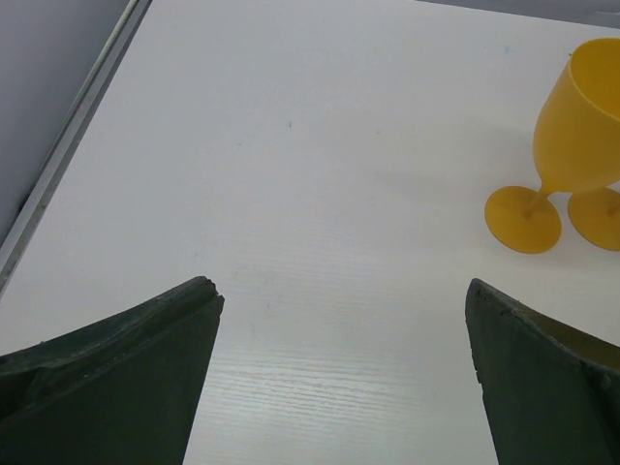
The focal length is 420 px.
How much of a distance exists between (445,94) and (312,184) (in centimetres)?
19.3

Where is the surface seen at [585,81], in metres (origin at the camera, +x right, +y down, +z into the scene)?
(0.189, -0.104, 0.270)

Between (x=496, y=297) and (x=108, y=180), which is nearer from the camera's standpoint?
(x=496, y=297)

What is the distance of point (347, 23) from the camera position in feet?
1.687

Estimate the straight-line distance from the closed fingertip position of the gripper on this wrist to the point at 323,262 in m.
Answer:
0.213

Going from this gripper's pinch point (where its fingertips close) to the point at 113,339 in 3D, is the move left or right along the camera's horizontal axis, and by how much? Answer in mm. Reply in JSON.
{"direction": "left", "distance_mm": 52}

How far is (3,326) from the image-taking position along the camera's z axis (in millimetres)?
339

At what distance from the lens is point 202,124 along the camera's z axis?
0.436 metres

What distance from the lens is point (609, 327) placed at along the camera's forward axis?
0.330 metres

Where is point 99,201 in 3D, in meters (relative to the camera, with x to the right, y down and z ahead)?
(-0.186, -0.027, 0.393)

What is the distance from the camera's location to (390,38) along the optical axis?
502 mm

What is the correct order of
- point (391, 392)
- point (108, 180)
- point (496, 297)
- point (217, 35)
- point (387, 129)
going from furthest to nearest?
point (217, 35) > point (387, 129) > point (108, 180) > point (391, 392) > point (496, 297)

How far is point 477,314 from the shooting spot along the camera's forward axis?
127mm

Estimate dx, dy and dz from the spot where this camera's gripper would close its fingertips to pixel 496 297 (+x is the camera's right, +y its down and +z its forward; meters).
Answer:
(0.041, 0.000, -0.037)

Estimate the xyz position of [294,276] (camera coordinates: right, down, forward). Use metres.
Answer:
(-0.012, 0.037, 0.356)

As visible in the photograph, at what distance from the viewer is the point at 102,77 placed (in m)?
0.478

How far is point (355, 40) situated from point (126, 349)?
1.602 ft

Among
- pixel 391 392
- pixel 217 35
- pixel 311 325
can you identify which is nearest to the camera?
pixel 391 392

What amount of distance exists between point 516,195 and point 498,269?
3.35 inches

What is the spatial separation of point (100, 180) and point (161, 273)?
0.116m

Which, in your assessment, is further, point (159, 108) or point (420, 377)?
point (159, 108)

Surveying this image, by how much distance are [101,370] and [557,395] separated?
88mm

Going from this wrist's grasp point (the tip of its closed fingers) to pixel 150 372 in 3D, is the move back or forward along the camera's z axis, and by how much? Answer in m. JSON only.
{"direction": "back", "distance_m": 0.044}

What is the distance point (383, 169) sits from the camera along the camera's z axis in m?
0.409

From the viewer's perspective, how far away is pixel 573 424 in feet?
0.222

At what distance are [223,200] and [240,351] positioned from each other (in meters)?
0.139
